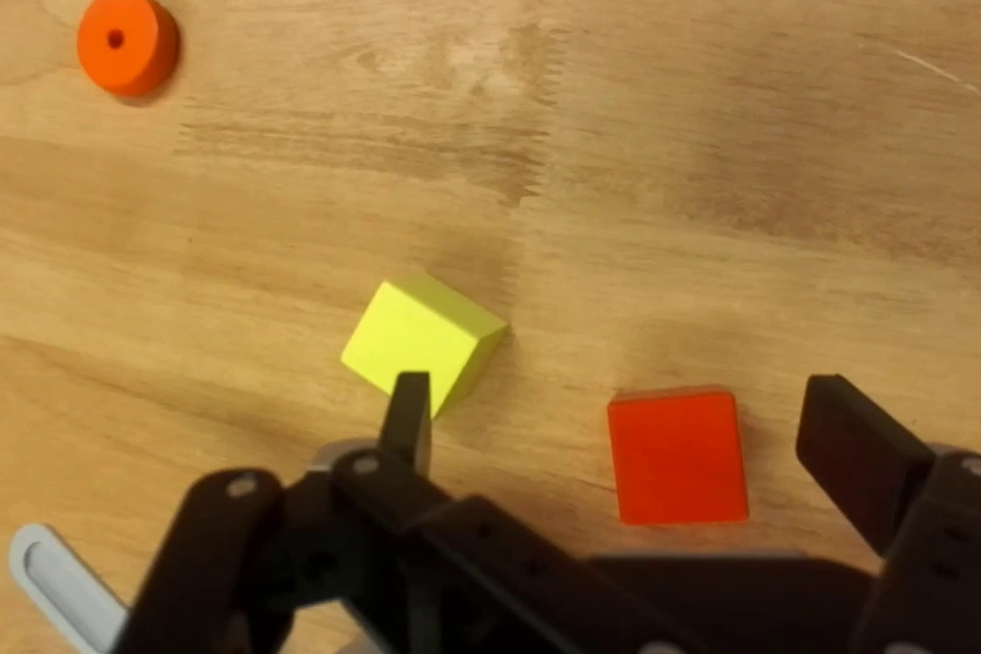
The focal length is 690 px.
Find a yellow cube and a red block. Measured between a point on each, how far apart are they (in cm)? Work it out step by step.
Yellow cube: pixel (425, 330), depth ≈ 19.7 cm
Red block: pixel (673, 428), depth ≈ 18.2 cm
Difference across the image ≈ 7.1 cm
Depth difference = 19.7 - 18.2 = 1.5 cm
Straight-line distance = √(difference across the image² + depth difference²) = √(7.1² + 1.5²) = 7.3 cm
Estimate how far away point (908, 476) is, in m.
0.123
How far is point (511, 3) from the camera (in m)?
0.222
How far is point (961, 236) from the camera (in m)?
0.189
